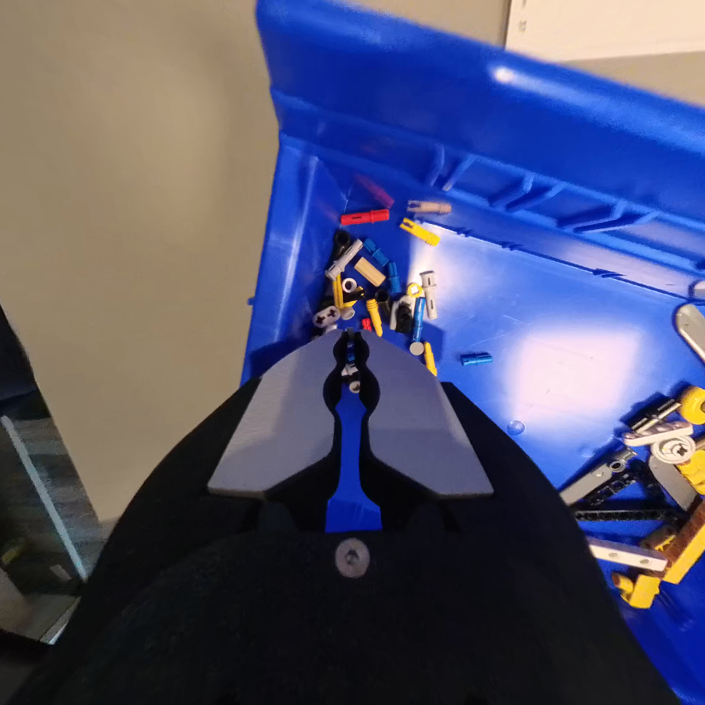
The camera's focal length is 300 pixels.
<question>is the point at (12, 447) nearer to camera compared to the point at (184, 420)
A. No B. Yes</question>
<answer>A</answer>
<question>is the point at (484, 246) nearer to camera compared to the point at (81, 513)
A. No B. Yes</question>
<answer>B</answer>
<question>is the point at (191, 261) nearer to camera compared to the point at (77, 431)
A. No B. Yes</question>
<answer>B</answer>
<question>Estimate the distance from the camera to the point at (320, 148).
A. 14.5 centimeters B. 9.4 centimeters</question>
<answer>B</answer>
